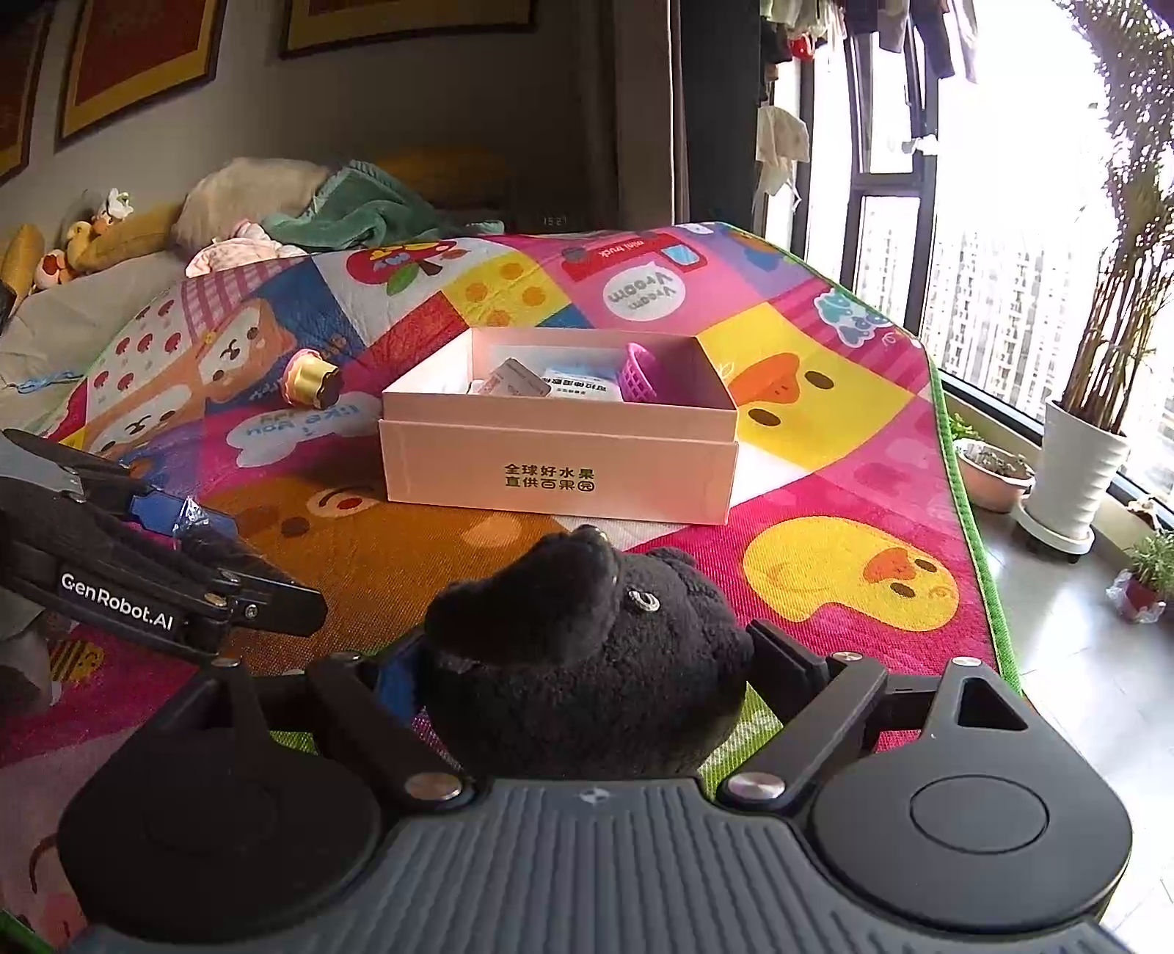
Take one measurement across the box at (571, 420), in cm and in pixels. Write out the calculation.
Actual size ≈ 19.3 cm
Opposite edges: (382, 408), (735, 432)
Size in the image = sqrt((735 - 382)^2 + (432 - 408)^2) = 354 px
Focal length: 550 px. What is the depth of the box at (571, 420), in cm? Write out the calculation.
Depth = focal length * actual size / size in the image = 550 * 19.3 / 354 = 30.0 cm
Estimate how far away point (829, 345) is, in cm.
53.4
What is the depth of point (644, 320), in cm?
52.0
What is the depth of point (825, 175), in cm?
284.6
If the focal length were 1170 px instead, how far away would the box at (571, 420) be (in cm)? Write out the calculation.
Depth = focal length * actual size / size in the image = 1170 * 19.3 / 354 = 63.8 cm
